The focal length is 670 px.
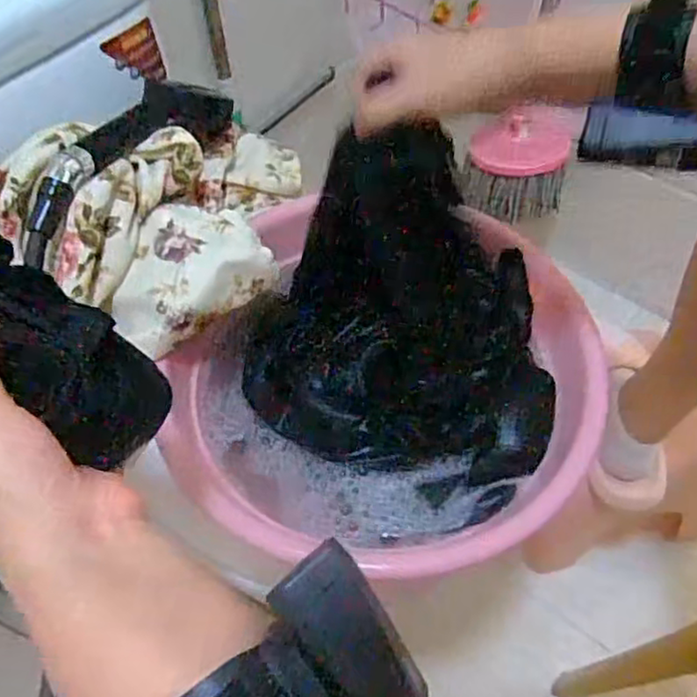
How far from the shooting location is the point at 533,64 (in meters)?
0.436

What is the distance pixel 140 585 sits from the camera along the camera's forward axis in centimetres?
23.8

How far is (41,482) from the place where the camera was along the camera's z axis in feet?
0.826

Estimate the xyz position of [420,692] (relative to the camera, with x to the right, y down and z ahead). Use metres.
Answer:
(0.026, 0.125, 0.237)

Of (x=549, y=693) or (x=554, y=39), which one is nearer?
(x=554, y=39)

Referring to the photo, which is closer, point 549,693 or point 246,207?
point 246,207

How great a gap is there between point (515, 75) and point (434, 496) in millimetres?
312

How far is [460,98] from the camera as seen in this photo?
460 mm

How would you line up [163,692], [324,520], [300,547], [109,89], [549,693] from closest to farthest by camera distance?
[163,692] → [300,547] → [324,520] → [109,89] → [549,693]

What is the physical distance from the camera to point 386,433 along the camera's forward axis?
1.842ft

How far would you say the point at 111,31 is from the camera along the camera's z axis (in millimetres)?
653

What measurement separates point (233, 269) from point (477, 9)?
2.416 feet

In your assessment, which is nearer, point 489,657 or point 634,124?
point 634,124

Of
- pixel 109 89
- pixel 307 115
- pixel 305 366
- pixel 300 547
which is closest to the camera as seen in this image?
pixel 300 547

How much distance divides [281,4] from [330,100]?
0.190 meters

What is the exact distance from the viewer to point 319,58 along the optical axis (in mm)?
1255

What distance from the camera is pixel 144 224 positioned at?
1.840 feet

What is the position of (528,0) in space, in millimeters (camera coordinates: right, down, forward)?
(270, -519, 1025)

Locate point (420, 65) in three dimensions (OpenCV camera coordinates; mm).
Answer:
(48, -189, 457)

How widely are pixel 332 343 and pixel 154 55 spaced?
0.354 m

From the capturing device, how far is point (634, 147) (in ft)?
1.306

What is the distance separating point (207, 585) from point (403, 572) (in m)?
0.228

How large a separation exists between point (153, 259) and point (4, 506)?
1.095 ft
